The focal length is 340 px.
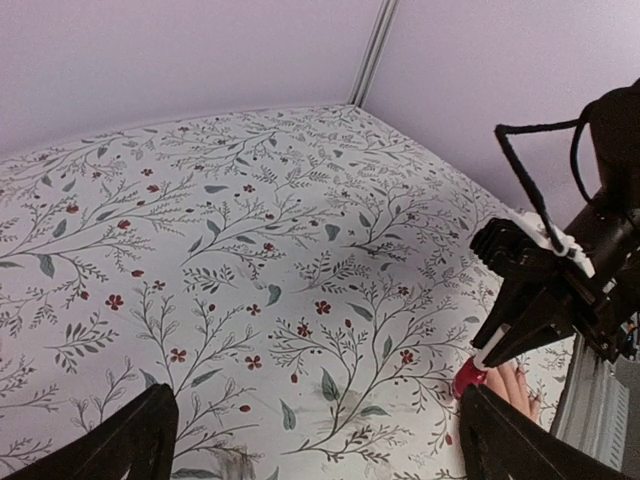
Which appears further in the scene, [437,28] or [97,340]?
[437,28]

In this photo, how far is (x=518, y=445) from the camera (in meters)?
0.06

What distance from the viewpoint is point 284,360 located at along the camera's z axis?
0.901 ft

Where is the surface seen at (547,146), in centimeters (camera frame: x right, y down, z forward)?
(49.8, -19.2, 60.4)

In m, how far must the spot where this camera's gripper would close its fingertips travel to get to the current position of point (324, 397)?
0.18

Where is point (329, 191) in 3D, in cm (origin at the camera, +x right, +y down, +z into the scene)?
(1.8, -6.4, 49.3)

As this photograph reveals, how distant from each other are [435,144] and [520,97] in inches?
9.77

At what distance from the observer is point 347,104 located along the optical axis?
0.91 m

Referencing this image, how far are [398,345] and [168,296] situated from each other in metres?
0.22

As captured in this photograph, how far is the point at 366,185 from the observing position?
53.6 cm

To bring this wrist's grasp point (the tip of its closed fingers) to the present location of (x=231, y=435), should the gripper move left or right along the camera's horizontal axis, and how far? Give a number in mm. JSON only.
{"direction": "left", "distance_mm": 62}

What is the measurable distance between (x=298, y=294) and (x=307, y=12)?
1.933ft

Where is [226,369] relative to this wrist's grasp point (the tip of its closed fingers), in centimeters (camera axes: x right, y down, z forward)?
(-7.3, 5.6, 16.0)

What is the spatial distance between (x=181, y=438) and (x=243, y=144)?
44.5cm

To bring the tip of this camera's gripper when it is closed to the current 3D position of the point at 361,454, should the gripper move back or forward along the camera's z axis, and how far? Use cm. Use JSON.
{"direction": "forward", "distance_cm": 13.2}

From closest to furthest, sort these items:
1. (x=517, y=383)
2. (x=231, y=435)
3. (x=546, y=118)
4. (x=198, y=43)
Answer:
(x=231, y=435), (x=517, y=383), (x=198, y=43), (x=546, y=118)

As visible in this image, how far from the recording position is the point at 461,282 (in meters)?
0.42

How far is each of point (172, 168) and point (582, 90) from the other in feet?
2.53

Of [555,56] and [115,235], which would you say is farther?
[555,56]

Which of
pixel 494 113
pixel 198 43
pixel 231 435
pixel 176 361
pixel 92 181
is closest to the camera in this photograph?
pixel 231 435

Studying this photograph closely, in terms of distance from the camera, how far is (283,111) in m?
0.69

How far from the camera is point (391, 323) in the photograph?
0.34 metres

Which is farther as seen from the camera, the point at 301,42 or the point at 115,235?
the point at 301,42

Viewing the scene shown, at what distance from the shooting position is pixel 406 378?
0.29m

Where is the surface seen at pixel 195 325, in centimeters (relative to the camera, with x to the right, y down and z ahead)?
(-10.5, 7.7, 27.5)

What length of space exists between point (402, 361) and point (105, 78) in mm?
564

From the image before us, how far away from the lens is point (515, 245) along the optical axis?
0.17 m
